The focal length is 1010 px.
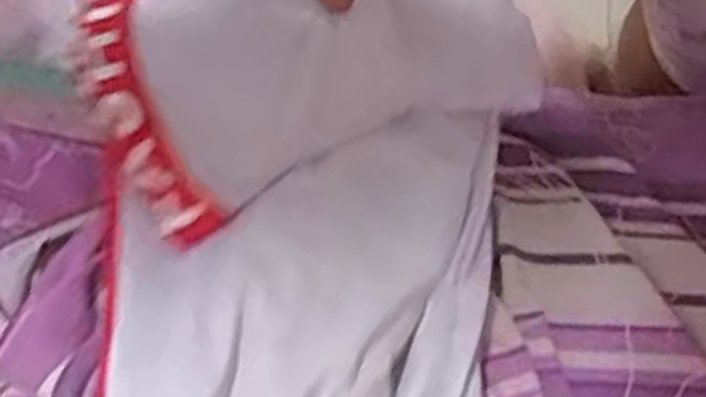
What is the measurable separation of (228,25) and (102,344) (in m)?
0.196

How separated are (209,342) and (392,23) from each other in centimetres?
20.7

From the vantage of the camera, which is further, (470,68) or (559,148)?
(559,148)

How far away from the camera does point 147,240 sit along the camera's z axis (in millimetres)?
618

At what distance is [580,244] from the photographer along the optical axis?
625 mm

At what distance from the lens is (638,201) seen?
633mm

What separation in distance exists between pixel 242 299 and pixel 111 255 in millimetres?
87

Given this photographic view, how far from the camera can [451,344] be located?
569 mm

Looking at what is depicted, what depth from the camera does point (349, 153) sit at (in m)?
0.611

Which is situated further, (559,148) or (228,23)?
(559,148)

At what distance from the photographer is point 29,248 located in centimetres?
63.3

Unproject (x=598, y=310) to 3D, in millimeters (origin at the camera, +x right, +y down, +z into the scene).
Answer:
(153, 70, 615)

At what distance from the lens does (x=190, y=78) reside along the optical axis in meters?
0.587

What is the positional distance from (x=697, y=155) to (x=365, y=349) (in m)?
0.300

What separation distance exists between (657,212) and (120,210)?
1.088 feet

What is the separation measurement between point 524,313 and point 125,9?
0.972ft

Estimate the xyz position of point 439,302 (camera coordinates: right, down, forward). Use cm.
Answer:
(5.0, 6.0, 57.8)

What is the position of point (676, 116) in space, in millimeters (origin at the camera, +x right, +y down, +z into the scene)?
(230, -59, 697)

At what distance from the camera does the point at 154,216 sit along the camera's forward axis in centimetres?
61.5

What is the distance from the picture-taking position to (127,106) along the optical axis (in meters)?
0.607

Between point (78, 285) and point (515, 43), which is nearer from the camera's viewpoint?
point (515, 43)
